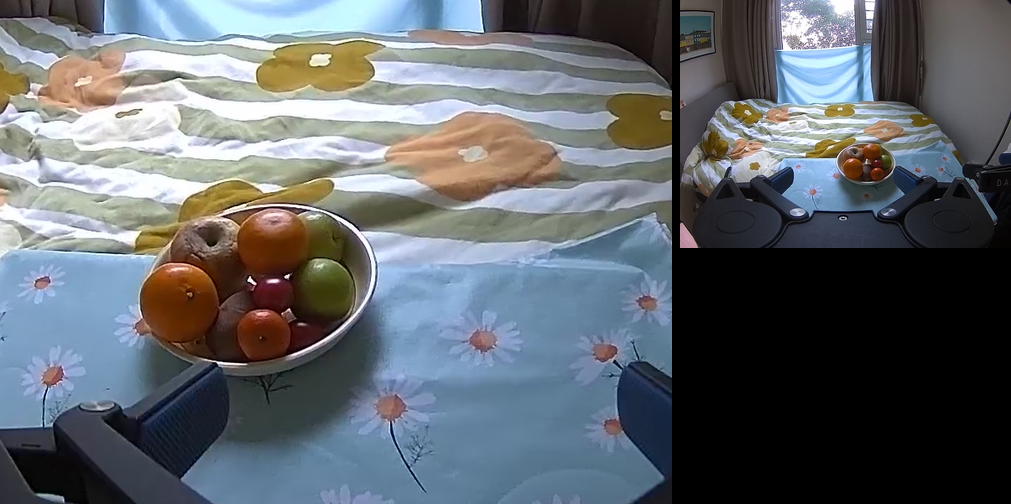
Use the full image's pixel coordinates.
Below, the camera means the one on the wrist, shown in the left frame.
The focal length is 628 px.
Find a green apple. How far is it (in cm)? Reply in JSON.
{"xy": [322, 288], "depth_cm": 47.2}
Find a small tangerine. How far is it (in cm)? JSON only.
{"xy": [262, 333], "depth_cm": 43.2}
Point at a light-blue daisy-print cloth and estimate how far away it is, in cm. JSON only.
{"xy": [495, 376], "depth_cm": 46.2}
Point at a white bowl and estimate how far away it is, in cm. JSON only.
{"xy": [363, 269], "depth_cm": 52.7}
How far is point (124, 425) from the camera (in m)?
0.089
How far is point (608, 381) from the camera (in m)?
0.453
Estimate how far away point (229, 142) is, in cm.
110.8
